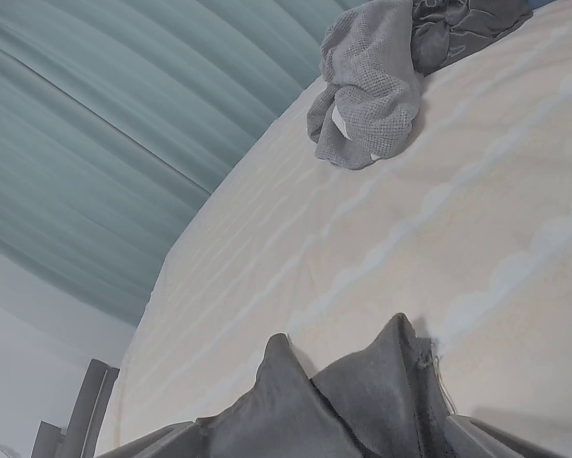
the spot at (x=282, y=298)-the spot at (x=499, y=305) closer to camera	the spot at (x=499, y=305)
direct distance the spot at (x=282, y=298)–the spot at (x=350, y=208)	10 centimetres
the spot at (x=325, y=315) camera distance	19 centimetres
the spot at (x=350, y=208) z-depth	24 centimetres
